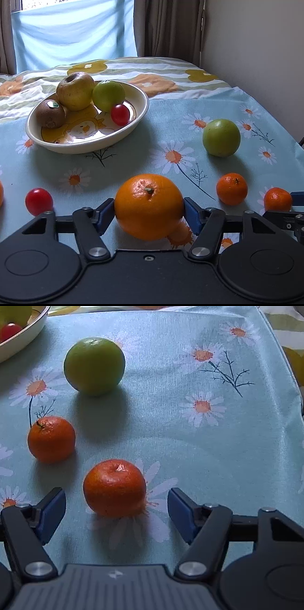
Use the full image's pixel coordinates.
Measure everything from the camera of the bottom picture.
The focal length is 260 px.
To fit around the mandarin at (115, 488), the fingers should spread 3.6 centimeters.
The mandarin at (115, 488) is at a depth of 14.0 centimeters.
